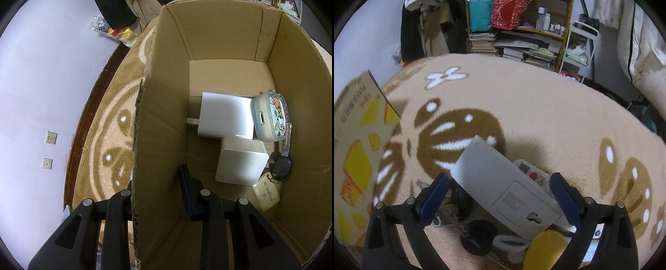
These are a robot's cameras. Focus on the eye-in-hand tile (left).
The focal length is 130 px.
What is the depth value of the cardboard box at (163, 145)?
9.1 cm
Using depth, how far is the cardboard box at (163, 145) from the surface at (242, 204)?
6.9 cm
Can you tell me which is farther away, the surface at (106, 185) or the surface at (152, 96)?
the surface at (106, 185)
